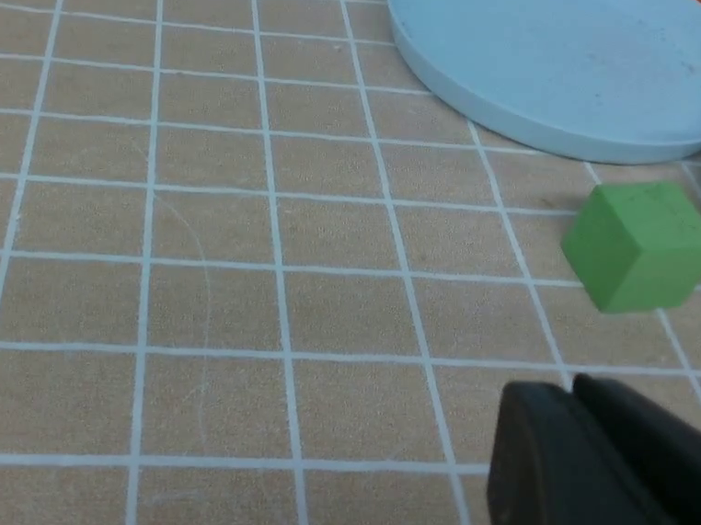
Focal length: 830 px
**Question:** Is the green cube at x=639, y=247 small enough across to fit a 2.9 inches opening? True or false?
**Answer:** true

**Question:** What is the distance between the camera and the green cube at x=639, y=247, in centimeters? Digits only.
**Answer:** 28.5

